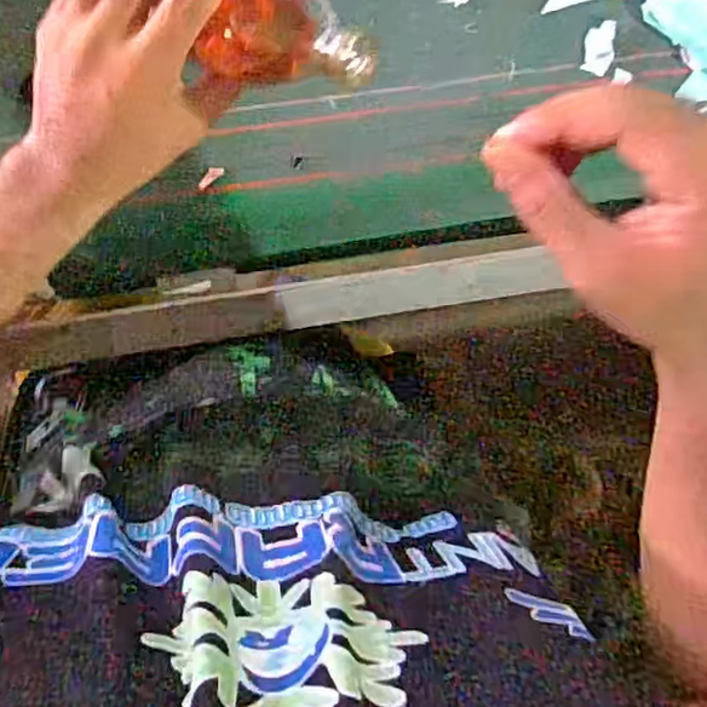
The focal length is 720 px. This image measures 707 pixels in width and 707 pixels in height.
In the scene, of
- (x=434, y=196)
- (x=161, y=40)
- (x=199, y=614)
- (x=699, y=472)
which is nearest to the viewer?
(x=199, y=614)

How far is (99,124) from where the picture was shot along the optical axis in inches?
13.06

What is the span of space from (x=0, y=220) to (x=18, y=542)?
0.524 feet

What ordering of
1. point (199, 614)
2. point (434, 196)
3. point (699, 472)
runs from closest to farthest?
point (199, 614)
point (699, 472)
point (434, 196)

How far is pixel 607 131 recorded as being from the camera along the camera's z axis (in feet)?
0.88

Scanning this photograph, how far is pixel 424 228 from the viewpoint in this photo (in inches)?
22.91

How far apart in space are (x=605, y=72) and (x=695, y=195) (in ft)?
1.29

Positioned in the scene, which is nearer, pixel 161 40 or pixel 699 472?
pixel 161 40

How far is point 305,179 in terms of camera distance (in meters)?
0.57

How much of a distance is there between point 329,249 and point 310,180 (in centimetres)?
6.0

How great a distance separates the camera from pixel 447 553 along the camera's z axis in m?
0.36

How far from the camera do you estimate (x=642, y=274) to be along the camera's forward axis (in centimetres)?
28.6

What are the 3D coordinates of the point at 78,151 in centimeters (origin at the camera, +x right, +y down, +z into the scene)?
(-14.0, -10.2, 34.2)

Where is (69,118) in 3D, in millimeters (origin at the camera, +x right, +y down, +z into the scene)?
(-142, -118, 334)

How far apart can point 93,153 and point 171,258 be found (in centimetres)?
22.4

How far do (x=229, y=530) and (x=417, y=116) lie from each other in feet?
1.18

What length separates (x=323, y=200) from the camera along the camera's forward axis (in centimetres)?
58.1

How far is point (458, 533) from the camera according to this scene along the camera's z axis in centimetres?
37.7

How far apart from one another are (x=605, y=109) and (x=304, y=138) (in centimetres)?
33.5

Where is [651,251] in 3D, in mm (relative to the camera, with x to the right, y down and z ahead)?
(110, -40, 279)

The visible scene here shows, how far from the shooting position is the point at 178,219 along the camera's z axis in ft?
1.83

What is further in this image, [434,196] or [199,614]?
[434,196]
